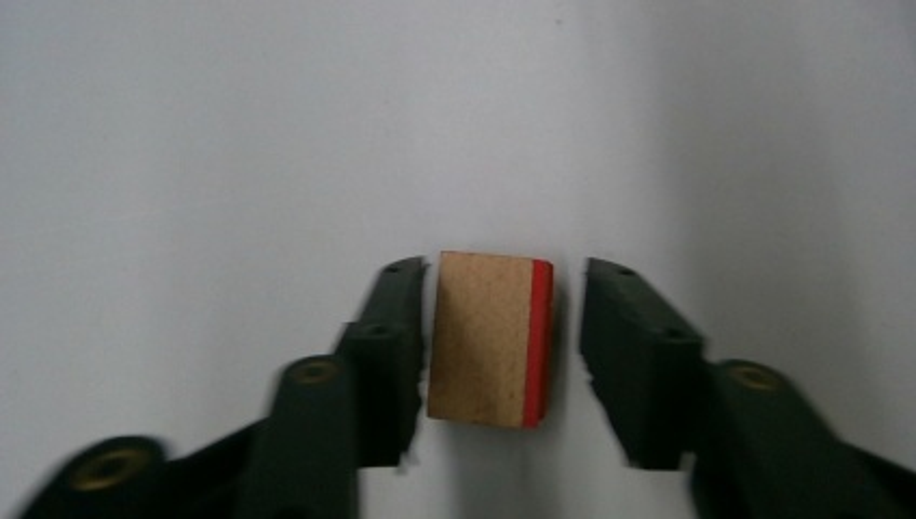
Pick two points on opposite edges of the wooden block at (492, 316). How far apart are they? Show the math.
Physical size: about 3.5 cm
Edges: (485, 423), (497, 257)
Size in the image = sqrt((497 - 485)^2 + (423 - 257)^2) = 166 px
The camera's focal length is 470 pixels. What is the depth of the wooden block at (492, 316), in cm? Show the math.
Depth = focal length * physical size / size in the image = 470 * 3.5 / 166 = 9.9 cm
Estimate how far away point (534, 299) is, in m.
0.101
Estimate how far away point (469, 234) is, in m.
0.118
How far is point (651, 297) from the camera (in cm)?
7.8
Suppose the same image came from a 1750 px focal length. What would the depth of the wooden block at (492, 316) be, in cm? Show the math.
Depth = focal length * physical size / size in the image = 1750 * 3.5 / 166 = 36.9 cm
